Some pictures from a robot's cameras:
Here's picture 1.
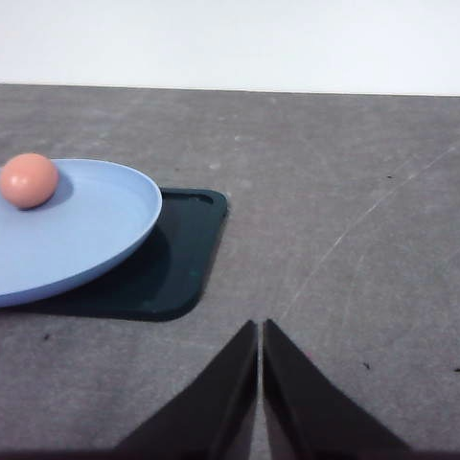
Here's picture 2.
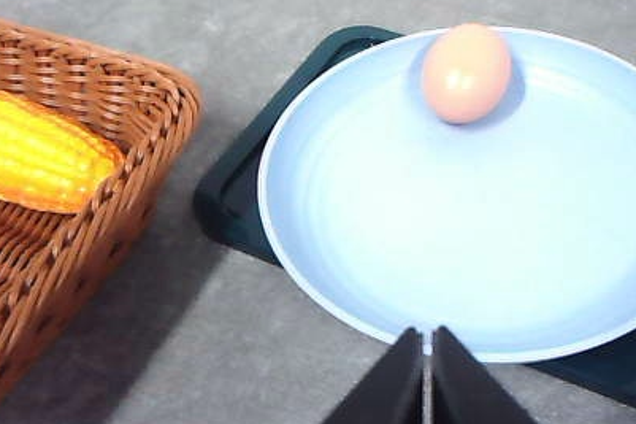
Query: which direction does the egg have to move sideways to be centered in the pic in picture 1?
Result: right
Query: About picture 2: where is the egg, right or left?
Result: right
